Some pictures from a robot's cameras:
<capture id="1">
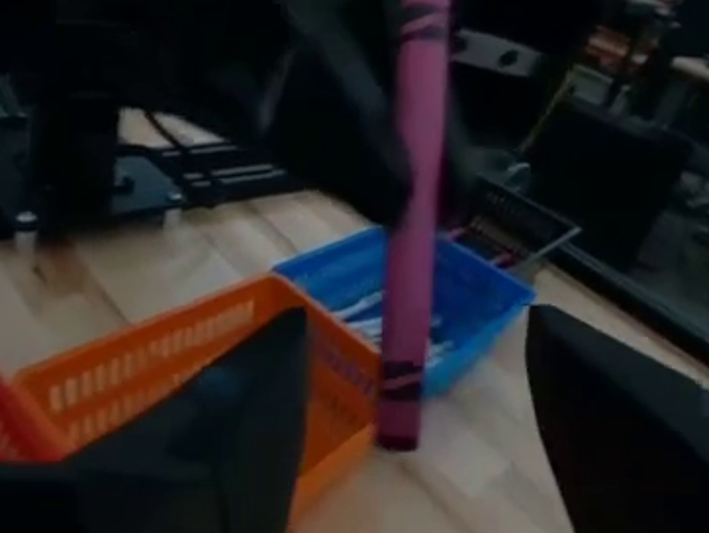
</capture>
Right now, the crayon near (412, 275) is 10 millimeters from the gripper tips.
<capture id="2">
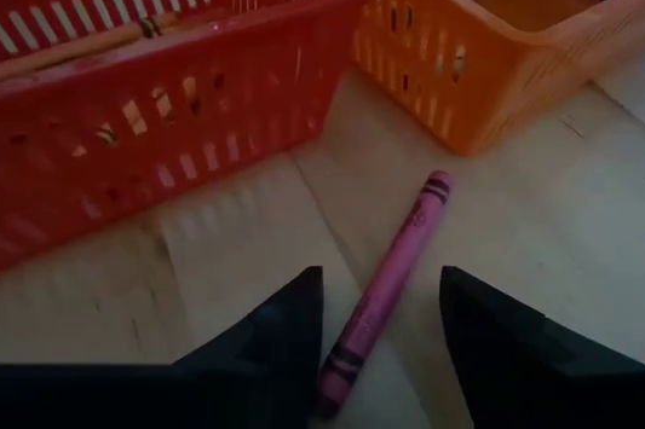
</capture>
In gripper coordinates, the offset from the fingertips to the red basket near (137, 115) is 61 millimeters to the left, 45 millimeters up and 1 millimeter back.
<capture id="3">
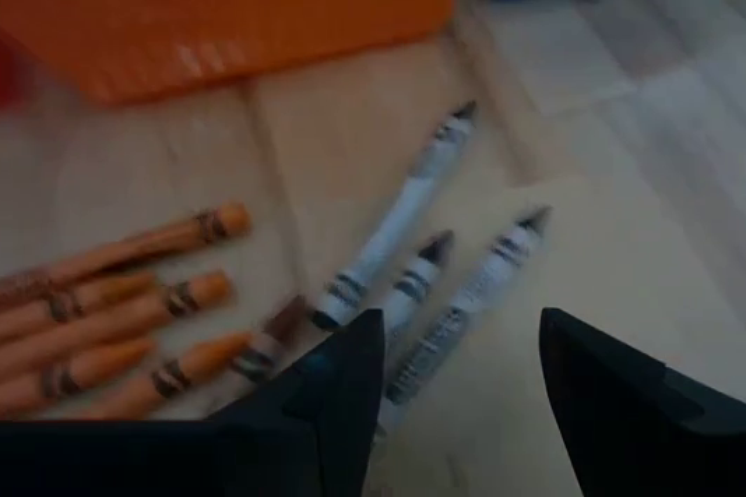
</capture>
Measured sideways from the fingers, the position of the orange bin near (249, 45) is 65 millimeters to the left.
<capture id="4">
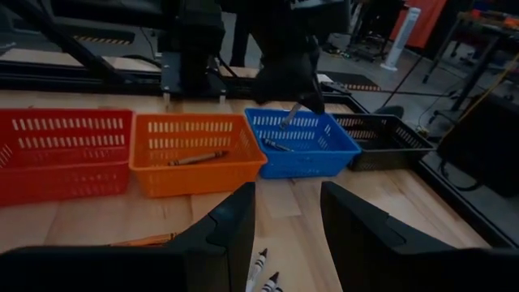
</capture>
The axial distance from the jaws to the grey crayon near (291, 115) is 317 millimeters.
